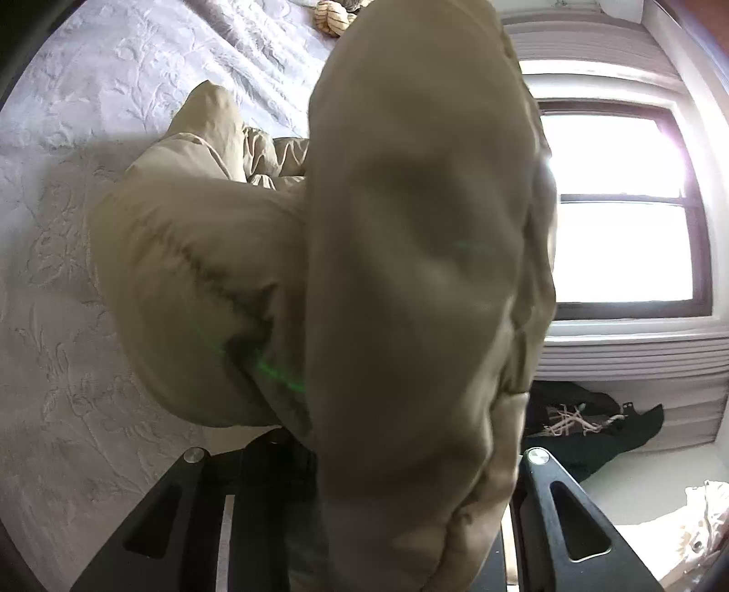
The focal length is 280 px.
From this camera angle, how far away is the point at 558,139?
1.107 meters

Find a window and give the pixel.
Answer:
(624, 205)

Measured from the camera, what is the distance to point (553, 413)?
112.0 cm

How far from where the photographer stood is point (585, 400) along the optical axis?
3.306 feet

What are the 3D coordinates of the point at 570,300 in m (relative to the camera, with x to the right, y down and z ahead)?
(1.119, -0.048, 1.229)

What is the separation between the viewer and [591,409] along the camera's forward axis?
0.983 m

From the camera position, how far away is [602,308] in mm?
1066

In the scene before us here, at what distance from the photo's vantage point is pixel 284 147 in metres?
0.265

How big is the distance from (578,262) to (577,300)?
0.208m

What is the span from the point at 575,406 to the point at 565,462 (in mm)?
379

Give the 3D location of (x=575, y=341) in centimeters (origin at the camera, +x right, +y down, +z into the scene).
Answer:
(95.1, 14.7, 100.4)

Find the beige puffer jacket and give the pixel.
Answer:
(424, 283)

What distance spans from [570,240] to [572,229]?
0.065 metres

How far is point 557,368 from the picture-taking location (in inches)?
42.78

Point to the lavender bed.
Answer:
(69, 273)

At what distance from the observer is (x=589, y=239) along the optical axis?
1127 millimetres
